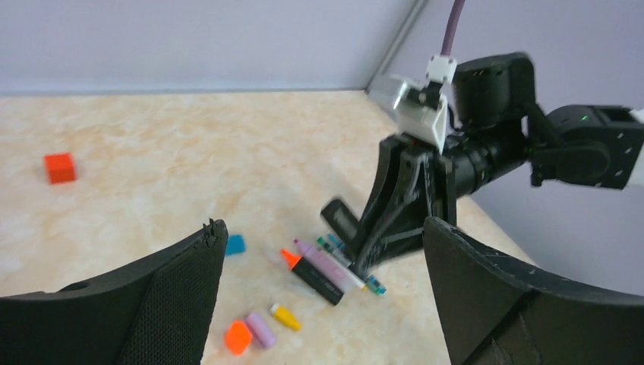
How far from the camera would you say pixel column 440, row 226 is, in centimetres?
12.7 cm
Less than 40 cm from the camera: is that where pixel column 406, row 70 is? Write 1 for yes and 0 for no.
0
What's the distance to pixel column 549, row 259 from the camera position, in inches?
28.4 in
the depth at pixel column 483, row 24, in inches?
28.9 in
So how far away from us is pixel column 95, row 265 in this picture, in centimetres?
33.9 cm
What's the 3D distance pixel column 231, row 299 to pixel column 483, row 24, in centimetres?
76.4 cm
